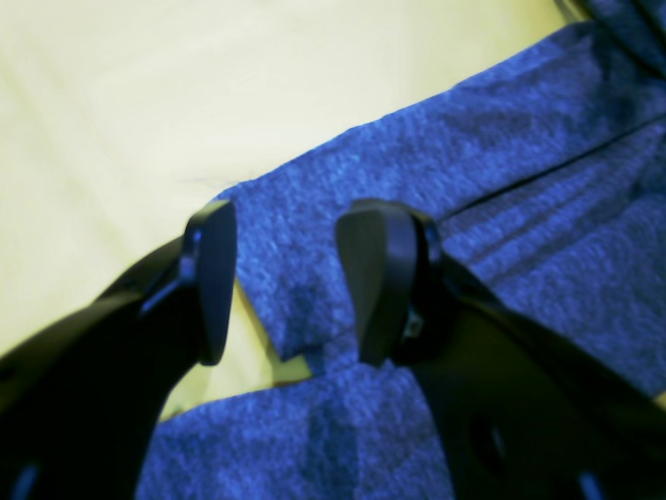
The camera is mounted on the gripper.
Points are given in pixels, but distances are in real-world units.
Going straight from pixel x=328, y=225 to pixel x=257, y=60 covers 9.4 cm.
Pixel x=257, y=60 sits 19.2 cm from the camera.
Pixel x=574, y=289 sits 19.1 cm from the camera.
The distance from pixel x=646, y=253 to pixel x=185, y=162 is 23.9 cm.
Pixel x=209, y=175 sits 17.8 cm from the camera.
In this image, the depth of pixel x=328, y=225 is roughly 17.8 cm.
The depth of pixel x=646, y=253 minus the depth of pixel x=169, y=137 comes out to 2.8 cm.
